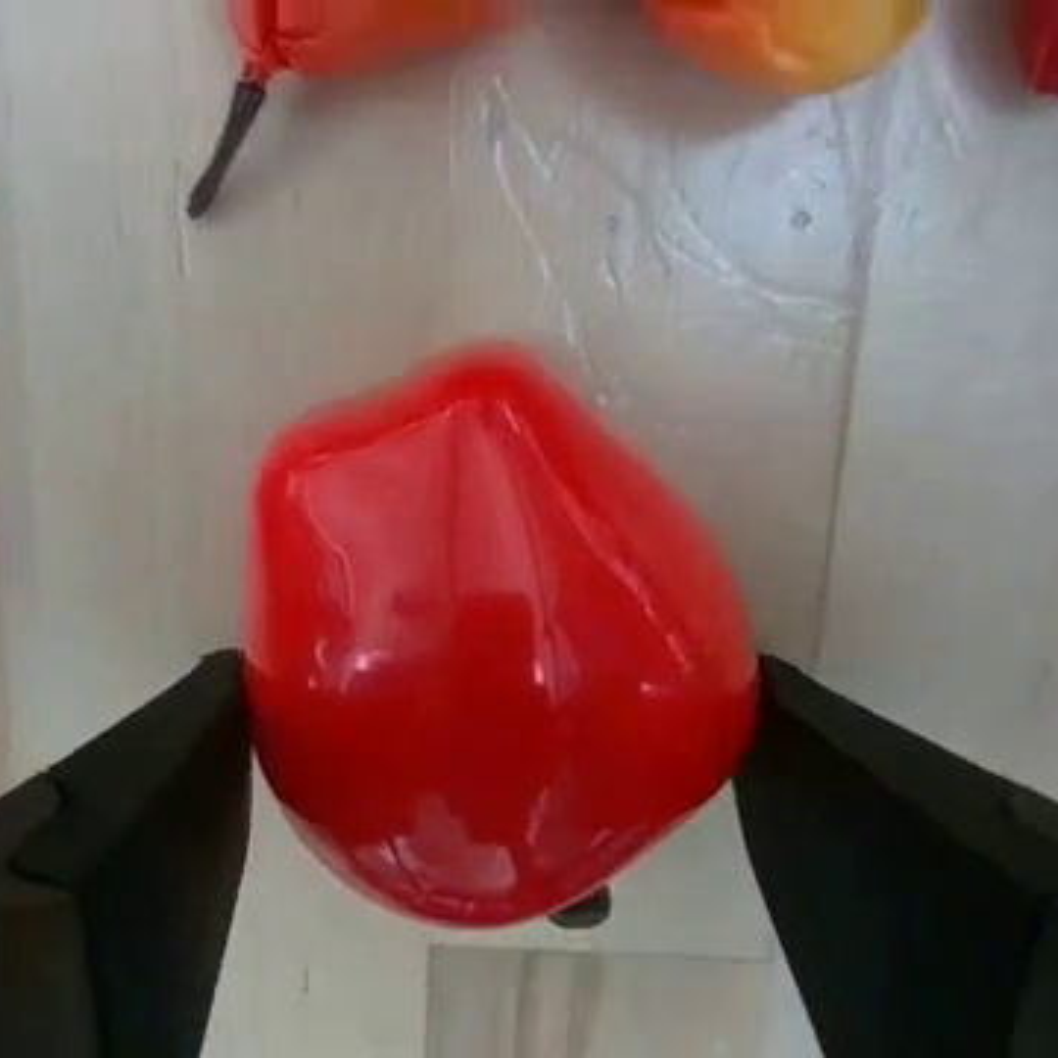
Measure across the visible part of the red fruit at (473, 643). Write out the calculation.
Physical span ≈ 4.7 cm
Edges: (255, 744), (706, 536)
Span in pixels = sqrt((706 - 255)^2 + (744 - 536)^2) = 497 px
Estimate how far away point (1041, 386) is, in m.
0.10
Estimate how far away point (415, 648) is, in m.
0.08
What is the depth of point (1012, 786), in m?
0.07
